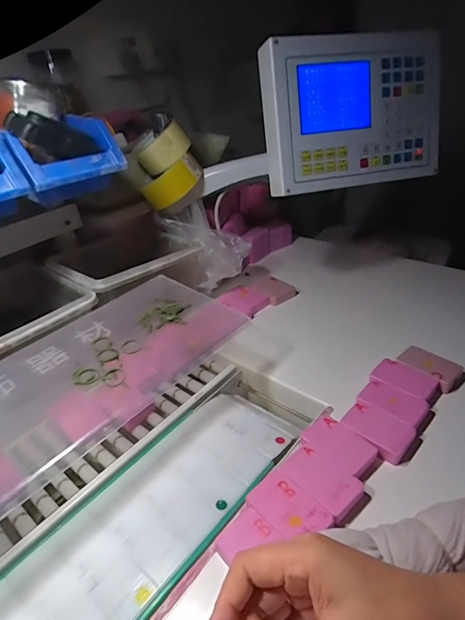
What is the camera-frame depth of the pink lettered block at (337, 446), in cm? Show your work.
Edges: (309, 426), (373, 467)
Actual size parallel to the image plane ~ 8.0 cm
Apparent size = sqrt((373 - 309)**2 + (467 - 426)**2) = 76 px
Focal length ~ 390 px
Depth = focal length * actual size / apparent size = 390 * 8.0 / 76 = 41.1 cm
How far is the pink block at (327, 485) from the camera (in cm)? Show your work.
Edges: (295, 449), (354, 507)
Actual size parallel to the image plane ~ 8.0 cm
Apparent size = sqrt((354 - 295)**2 + (507 - 449)**2) = 83 px
Depth = focal length * actual size / apparent size = 390 * 8.0 / 83 = 37.6 cm
